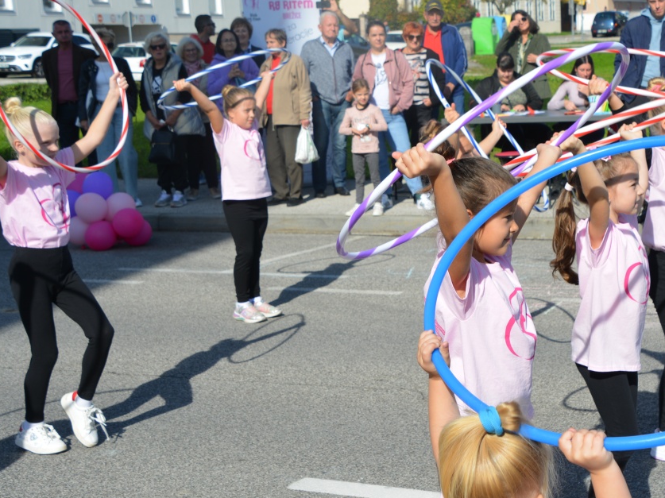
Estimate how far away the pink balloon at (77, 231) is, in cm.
1103.1
